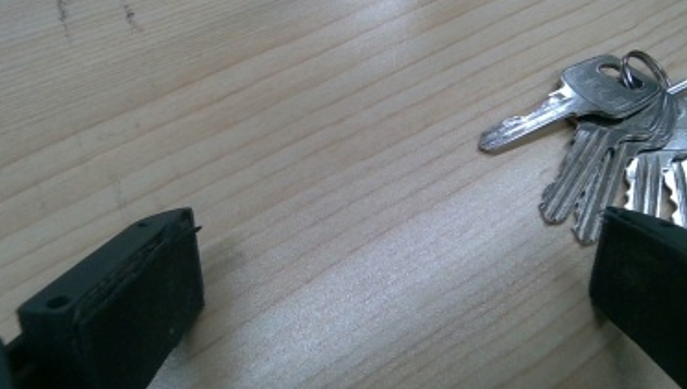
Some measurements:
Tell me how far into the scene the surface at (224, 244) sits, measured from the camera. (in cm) I'd say 10 centimetres.
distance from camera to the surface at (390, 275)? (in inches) I'd estimate 4 inches.
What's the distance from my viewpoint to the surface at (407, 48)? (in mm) It's about 132 millimetres away.
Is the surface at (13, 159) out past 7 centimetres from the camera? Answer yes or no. yes
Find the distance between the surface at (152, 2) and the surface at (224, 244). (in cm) I get 10 centimetres.
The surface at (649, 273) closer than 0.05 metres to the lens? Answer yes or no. no
